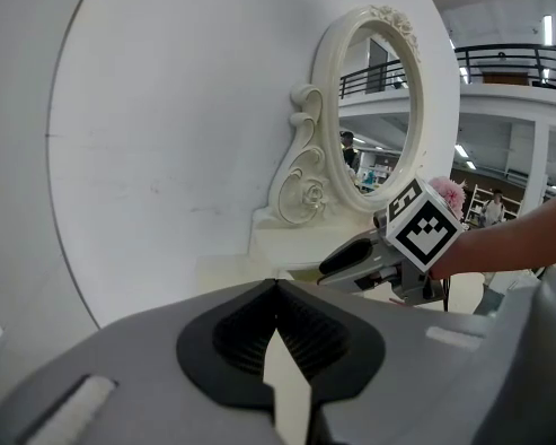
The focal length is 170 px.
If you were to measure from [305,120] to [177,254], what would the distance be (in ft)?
1.351

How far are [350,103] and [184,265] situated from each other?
489.5 centimetres

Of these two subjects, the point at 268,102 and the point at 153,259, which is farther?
the point at 153,259

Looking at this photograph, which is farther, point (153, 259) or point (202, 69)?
point (153, 259)

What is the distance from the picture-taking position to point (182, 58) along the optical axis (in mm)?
205

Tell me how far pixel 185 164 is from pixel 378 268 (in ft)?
1.203

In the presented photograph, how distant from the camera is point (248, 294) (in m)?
0.089

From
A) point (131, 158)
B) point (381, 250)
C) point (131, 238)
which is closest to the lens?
point (381, 250)

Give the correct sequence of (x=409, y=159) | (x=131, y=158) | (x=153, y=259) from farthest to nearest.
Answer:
(x=409, y=159) → (x=153, y=259) → (x=131, y=158)

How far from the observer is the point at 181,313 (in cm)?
6.4

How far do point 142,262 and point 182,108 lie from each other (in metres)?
0.351

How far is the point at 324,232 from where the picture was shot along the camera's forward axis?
441 mm

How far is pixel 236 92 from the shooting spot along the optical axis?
27.8cm

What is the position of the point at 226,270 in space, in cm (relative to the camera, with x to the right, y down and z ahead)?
(-11.8, 11.2, 38.0)

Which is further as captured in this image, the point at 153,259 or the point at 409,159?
the point at 409,159

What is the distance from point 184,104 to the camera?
251mm

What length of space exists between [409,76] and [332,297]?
2.678 ft

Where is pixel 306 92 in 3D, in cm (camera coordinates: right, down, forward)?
(6.0, -26.3, 28.5)

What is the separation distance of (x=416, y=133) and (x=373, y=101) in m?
3.828

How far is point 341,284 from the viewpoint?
22.7 cm

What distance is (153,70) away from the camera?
0.196 m

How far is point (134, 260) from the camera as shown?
1.076 feet

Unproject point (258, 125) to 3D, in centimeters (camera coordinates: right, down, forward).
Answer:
(-4.0, -20.3, 32.4)
